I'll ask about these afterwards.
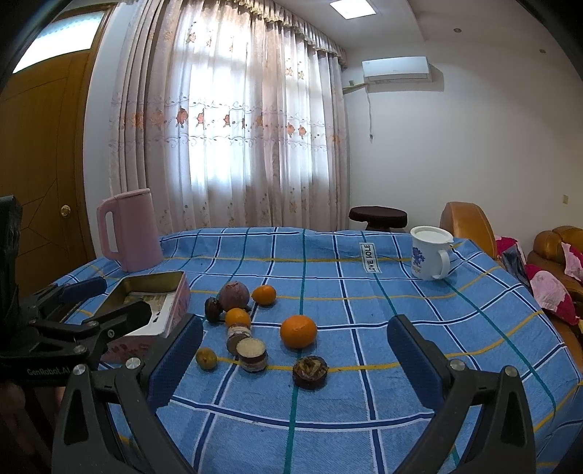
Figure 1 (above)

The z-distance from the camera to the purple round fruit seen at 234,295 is 318 millimetres.
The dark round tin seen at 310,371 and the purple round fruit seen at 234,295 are 161 millimetres apart.
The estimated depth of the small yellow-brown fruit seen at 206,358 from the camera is 227 millimetres.
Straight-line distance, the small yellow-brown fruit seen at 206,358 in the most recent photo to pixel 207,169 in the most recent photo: 1317 millimetres.
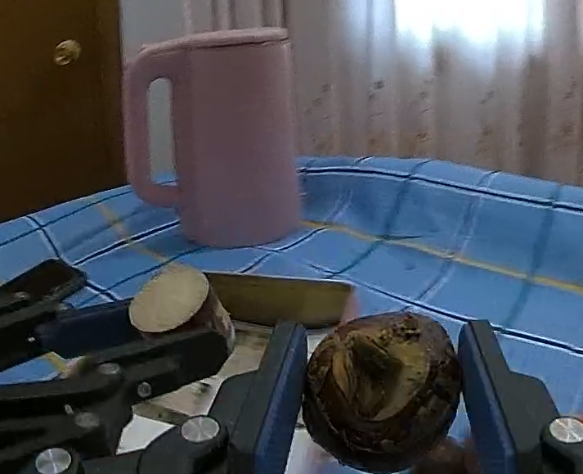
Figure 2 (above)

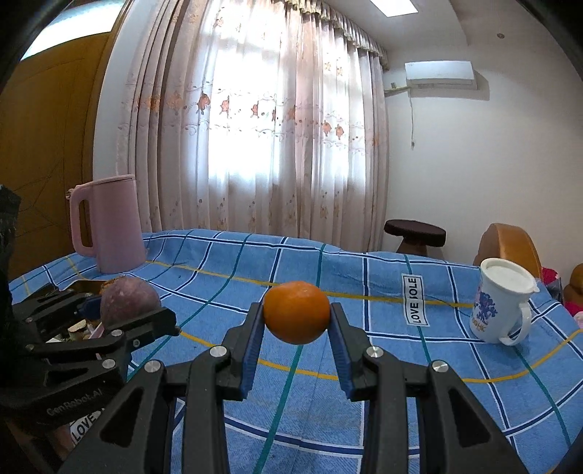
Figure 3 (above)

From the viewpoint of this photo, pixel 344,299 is 330 millimetres away.
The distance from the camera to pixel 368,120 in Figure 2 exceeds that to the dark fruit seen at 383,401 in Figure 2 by 1062 millimetres.
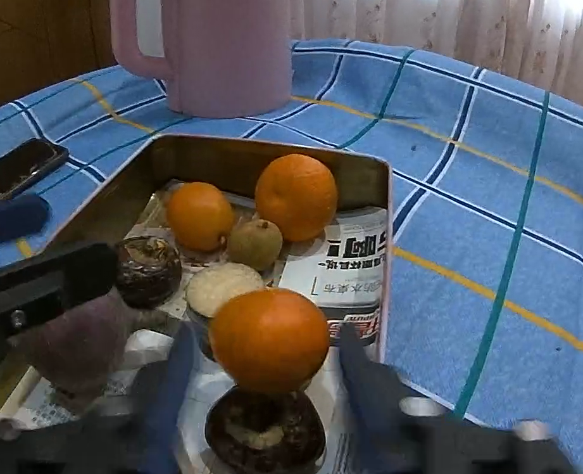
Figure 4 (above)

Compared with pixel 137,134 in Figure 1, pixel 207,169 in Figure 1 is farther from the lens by 449 millimetres.
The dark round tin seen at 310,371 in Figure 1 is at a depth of 212 millimetres.
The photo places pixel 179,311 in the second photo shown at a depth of 180 millimetres.
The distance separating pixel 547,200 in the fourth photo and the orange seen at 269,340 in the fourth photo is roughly 275 millimetres.
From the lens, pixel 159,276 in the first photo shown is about 394 millimetres away.
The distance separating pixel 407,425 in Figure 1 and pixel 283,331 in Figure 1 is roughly 188 millimetres.
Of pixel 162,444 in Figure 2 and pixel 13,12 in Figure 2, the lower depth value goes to pixel 162,444 in Figure 2.
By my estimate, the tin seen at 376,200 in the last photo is 230 millimetres from the camera.
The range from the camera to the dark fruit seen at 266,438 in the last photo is 116 millimetres.
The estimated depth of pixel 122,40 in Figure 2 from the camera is 1075 millimetres.
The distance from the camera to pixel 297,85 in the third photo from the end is 1136 millimetres.
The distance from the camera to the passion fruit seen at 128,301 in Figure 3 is 110 millimetres.
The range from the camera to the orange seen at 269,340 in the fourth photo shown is 104 millimetres.
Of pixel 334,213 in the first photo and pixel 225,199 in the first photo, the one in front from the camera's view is pixel 225,199 in the first photo.
